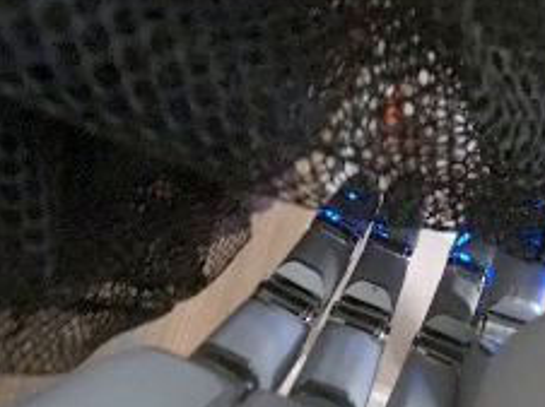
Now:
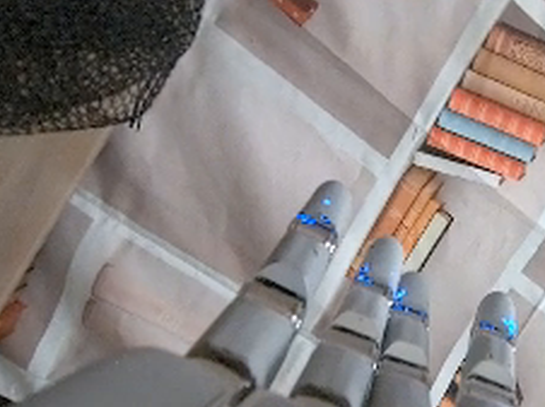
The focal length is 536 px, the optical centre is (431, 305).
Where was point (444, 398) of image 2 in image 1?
out of view
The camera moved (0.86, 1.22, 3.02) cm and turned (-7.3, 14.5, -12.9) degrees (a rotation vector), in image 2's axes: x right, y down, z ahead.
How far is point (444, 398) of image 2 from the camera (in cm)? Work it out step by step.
Match in image 1: out of view, so can't triangulate
Depth ≈ 59.3 cm
